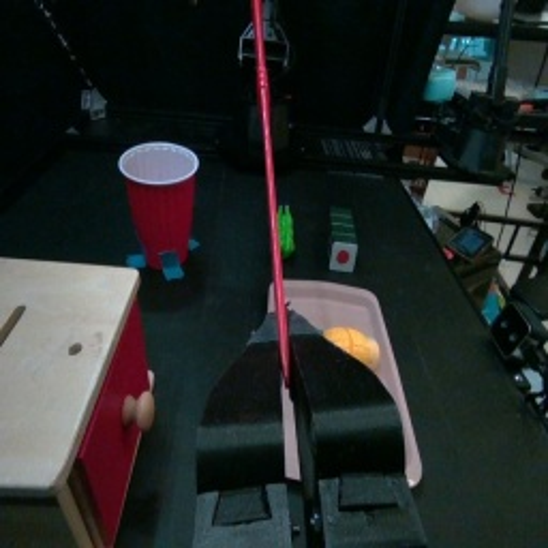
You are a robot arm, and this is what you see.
For this image, determine the depth of the spot at pixel <450, 287>. Tell me briefly. Answer: About 518 mm.
From where this photo was taken, how far away is the spot at pixel <176, 324>? Tell me briefly. Answer: Maybe 419 mm.
For the log: distance between the spot at pixel <489, 397> and the spot at pixel <176, 324>? Tell me briefly. Answer: I'd say 381 mm.
How far from the camera would you say the spot at pixel <356, 159> is? Tell me briefly. Answer: 767 mm or so.
What's the depth of the spot at pixel <86, 375> in this frame? Tell me briefly. Answer: About 217 mm.
Which of these is closer to the viewer: the spot at pixel <309, 69> or the spot at pixel <407, 277>? Tell me briefly. Answer: Closer: the spot at pixel <407, 277>
Distance of the spot at pixel <489, 397> from camera < 530 mm? Reply YES or NO. Answer: YES
